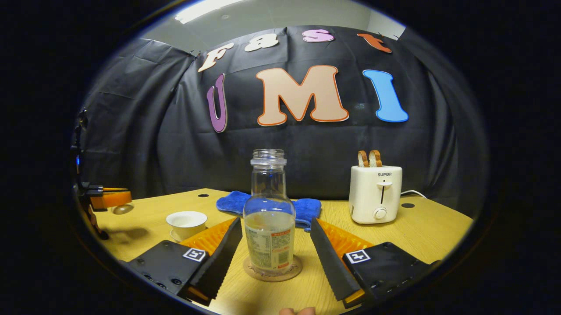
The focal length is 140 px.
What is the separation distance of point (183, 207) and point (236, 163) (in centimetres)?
35.0

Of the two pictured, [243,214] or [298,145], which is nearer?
[243,214]

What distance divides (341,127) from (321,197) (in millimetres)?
351

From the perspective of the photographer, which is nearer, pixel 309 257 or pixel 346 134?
pixel 309 257

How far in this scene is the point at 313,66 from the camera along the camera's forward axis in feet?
1.721

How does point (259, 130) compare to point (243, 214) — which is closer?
point (243, 214)

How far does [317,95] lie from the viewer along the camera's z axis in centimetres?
53.4

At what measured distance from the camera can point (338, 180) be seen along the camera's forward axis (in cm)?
55.4

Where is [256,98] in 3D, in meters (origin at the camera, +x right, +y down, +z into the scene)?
(-0.123, -0.347, 0.614)

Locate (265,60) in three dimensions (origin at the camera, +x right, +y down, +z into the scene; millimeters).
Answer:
(-87, -635, 584)

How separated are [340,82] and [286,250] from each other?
694mm

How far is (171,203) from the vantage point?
1.454ft

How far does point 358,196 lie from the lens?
327 mm

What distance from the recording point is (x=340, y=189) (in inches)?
21.91

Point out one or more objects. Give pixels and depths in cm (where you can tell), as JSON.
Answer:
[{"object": "white toaster", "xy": [375, 192], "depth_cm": 29.0}, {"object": "lid", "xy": [122, 209]}, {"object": "clear water bottle", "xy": [269, 227]}, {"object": "round coaster", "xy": [272, 270]}]

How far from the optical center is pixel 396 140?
1.470 ft

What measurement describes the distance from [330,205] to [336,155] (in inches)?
9.29

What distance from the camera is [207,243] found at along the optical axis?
85 mm
